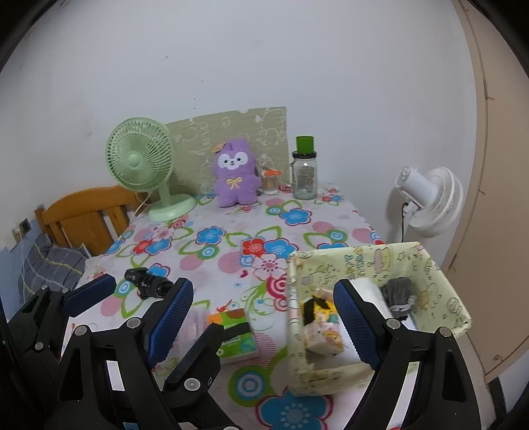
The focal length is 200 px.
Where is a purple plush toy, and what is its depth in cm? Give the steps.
Location: (237, 184)
Endpoints: (214, 175), (254, 170)
Size in the image = √((254 − 214)² + (175 − 170)²) = 40 px
Physical size ≈ 12.4 cm
Distance = focal length × physical size / size in the image = 200 × 12.4 / 40 = 62.0 cm
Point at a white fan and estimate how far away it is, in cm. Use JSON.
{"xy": [434, 194], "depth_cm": 53.1}
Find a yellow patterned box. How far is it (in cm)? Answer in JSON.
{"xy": [311, 269], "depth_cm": 25.0}
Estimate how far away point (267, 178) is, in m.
0.627
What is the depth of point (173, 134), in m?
0.613
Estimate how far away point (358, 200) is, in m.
0.763
